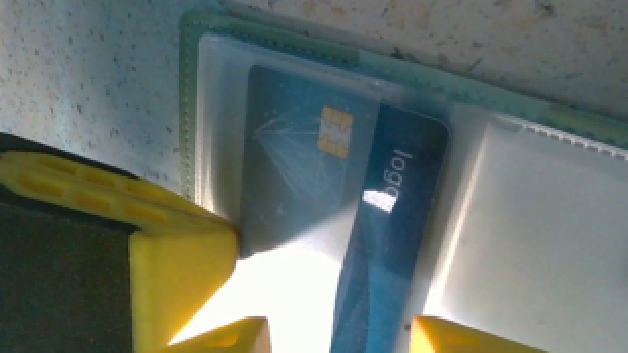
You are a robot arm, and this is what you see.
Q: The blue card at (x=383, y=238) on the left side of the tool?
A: No
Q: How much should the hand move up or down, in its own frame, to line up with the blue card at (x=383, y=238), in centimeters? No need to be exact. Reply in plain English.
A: It's 1 centimetre up.
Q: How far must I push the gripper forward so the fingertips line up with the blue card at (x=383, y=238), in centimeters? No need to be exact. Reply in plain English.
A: 2 centimetres ahead.
